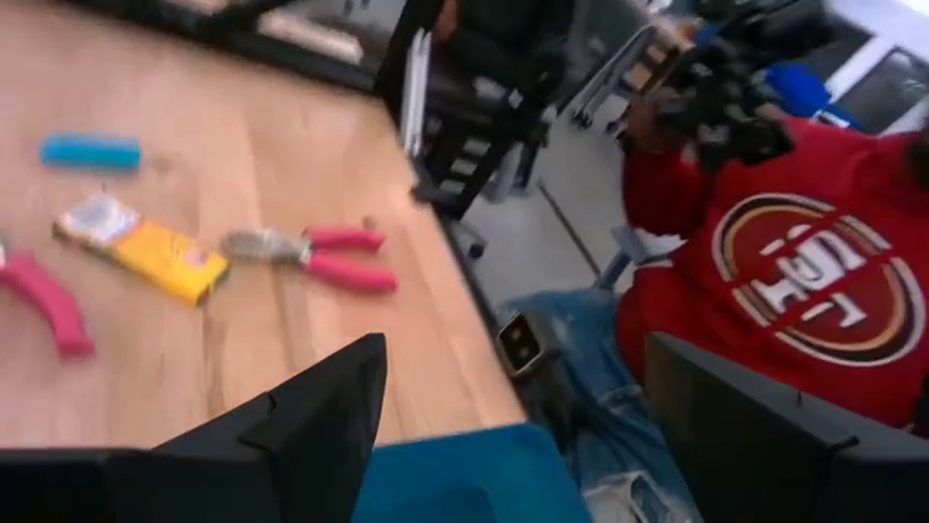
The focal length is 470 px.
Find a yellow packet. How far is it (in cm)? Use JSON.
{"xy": [150, 249], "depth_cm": 30.9}
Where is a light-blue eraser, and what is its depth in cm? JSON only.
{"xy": [68, 150], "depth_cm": 33.1}
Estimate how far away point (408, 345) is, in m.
0.38
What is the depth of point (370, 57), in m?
0.69
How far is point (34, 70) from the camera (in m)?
0.38
